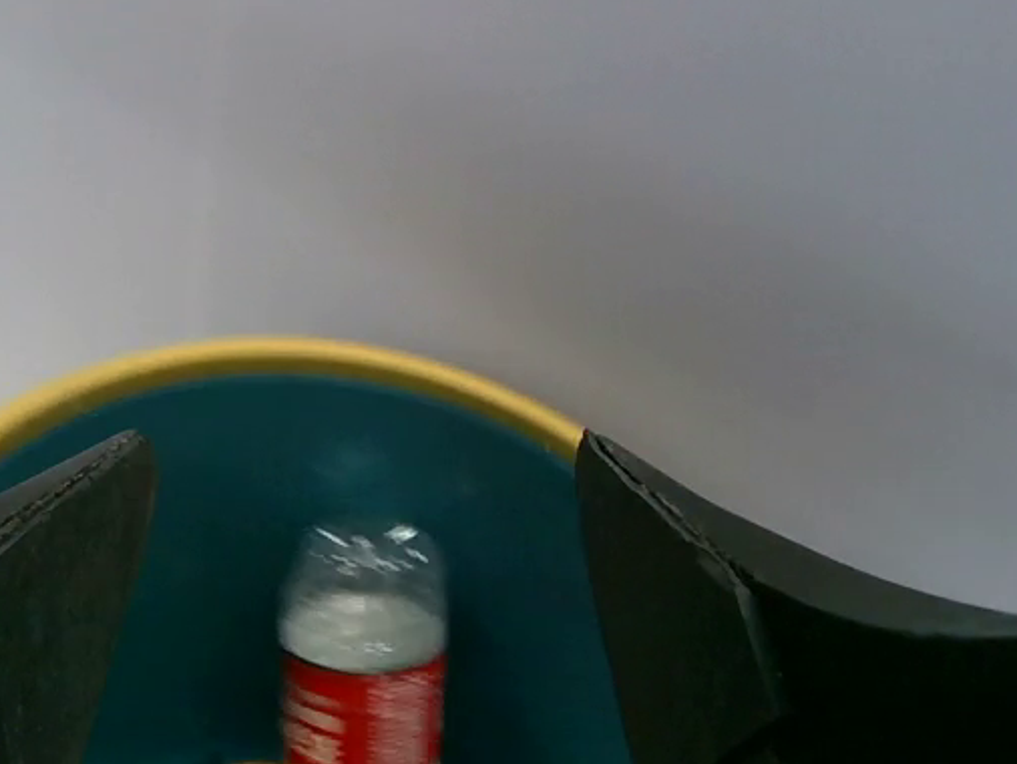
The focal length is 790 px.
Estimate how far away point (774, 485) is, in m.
0.269
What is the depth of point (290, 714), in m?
0.302
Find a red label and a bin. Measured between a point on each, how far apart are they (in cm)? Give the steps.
Red label: pixel (358, 726), depth ≈ 28.9 cm
Bin: pixel (278, 435), depth ≈ 29.7 cm
Difference across the image ≈ 11.1 cm
Depth difference = 29.7 - 28.9 = 0.8 cm
Total distance = √(difference across the image² + depth difference²) = √(11.1² + 0.8²) = 11.1 cm
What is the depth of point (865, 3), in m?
0.209
